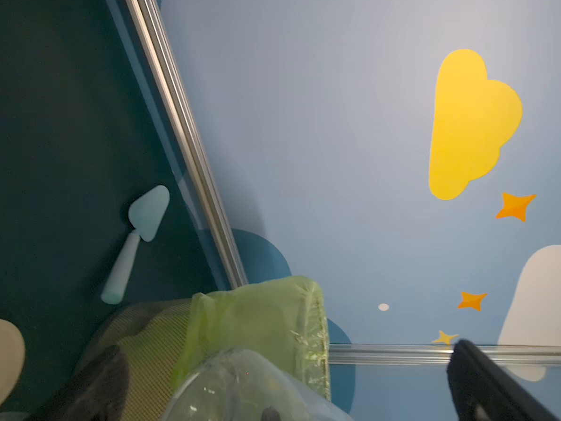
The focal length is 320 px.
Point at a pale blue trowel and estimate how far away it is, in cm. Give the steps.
Position in the image: (148, 210)
Endpoints: (108, 303), (156, 186)
Size in pixels = √((156 − 108)² + (303 − 186)²) = 126 px
Physical size ≈ 19.2 cm
Depth = focal length × physical size / size in pixels = 320 × 19.2 / 126 = 48.8 cm
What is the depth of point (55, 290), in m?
0.37
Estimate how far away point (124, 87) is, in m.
0.49
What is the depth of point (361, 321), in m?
0.78
